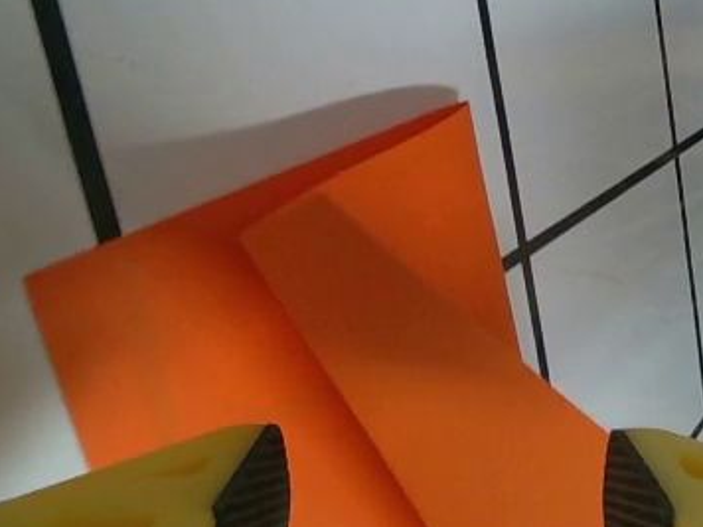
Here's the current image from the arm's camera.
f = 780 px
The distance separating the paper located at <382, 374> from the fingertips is 5 cm.
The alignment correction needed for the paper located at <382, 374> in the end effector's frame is 1 cm left and 2 cm down.
